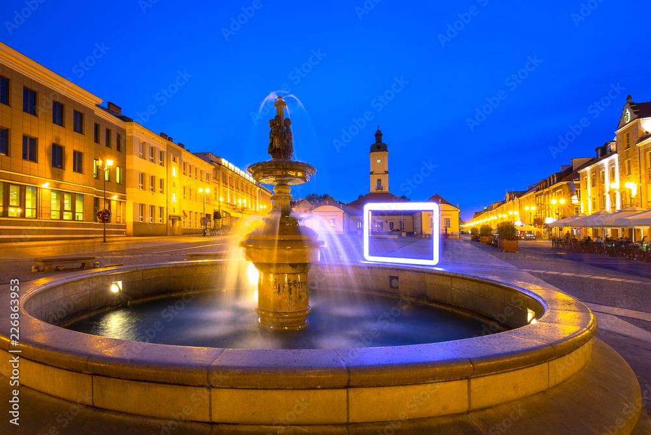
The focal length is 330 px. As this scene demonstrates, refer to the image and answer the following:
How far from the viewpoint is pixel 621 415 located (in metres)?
2.56

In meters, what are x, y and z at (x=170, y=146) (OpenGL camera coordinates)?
(-21.23, 9.74, -45.06)

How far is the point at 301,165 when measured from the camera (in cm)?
592

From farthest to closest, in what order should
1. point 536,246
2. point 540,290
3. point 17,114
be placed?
1. point 536,246
2. point 17,114
3. point 540,290

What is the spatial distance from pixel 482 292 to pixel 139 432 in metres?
5.90

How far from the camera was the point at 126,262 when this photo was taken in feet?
40.3

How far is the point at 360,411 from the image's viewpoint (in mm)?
2414

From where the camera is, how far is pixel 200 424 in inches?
96.0

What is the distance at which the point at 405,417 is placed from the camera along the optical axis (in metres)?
2.46

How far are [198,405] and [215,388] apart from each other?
0.61 feet

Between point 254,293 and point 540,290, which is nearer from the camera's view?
point 540,290

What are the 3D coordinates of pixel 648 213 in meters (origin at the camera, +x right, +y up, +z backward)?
(17.72, 0.21, -18.03)

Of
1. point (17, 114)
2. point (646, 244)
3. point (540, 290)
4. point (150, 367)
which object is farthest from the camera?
point (17, 114)

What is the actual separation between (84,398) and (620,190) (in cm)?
4497

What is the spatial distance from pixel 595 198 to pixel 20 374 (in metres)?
53.1

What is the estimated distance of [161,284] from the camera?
26.9 ft

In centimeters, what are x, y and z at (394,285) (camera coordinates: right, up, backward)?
(171, -170, -817)

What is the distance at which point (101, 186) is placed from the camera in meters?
33.2

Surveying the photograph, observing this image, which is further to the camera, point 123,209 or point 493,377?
point 123,209

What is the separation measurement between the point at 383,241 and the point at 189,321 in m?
35.1

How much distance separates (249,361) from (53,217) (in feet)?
110

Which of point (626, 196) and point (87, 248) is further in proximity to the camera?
point (626, 196)

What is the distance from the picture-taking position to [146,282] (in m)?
7.88
